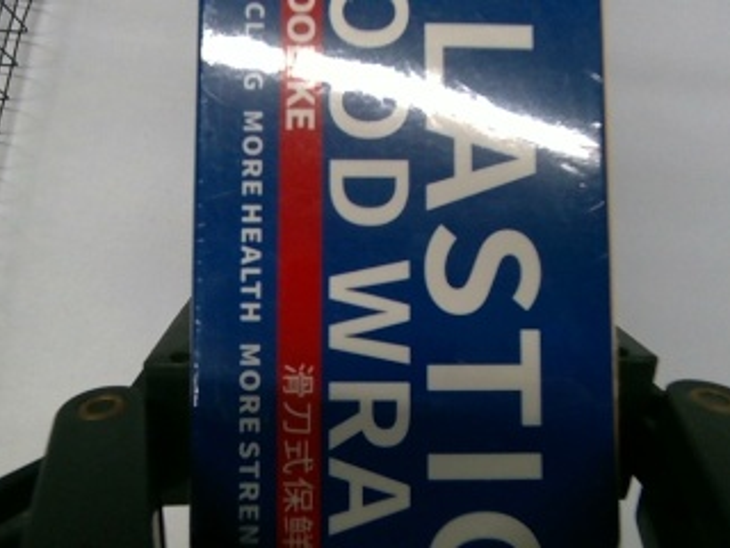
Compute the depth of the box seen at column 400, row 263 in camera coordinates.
5.6cm
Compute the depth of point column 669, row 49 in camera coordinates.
17.8cm
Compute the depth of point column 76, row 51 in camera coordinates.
17.9cm
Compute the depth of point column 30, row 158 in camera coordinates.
17.6cm
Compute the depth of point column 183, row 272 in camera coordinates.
17.2cm
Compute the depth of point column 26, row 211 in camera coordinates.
17.4cm
